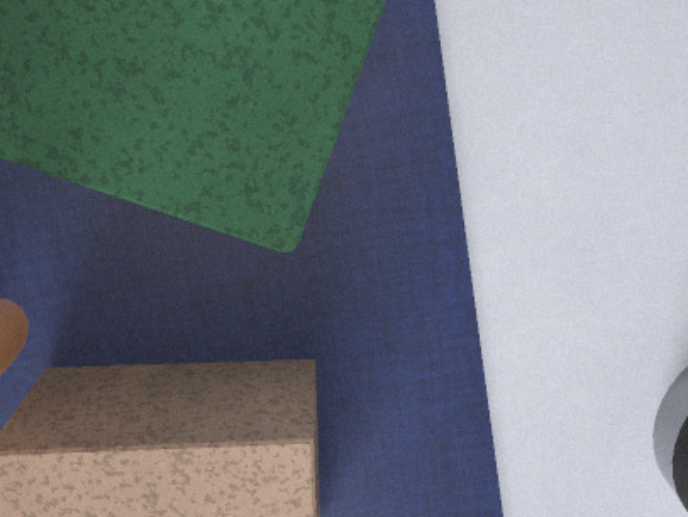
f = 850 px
In this image, the depth of the box at pixel (x=155, y=495) is roughly 192 mm.
Seen from the camera, the spot at (x=336, y=261) lies at a depth of 224 mm.
Taking the sponge at pixel (x=112, y=34) as the reference, the spot at (x=390, y=105) is farther away by 30 mm.
By my estimate, the spot at (x=568, y=104) is 215 mm from the camera.
Seen from the camera, the spot at (x=219, y=473) lies at a depth of 191 mm.
The estimated distance from the sponge at pixel (x=112, y=34) to the spot at (x=336, y=261) is 79 mm.
The estimated depth of the spot at (x=155, y=444) from the camera is 189 mm.
Relative to the camera, the spot at (x=283, y=411) sits at a depth of 203 mm.
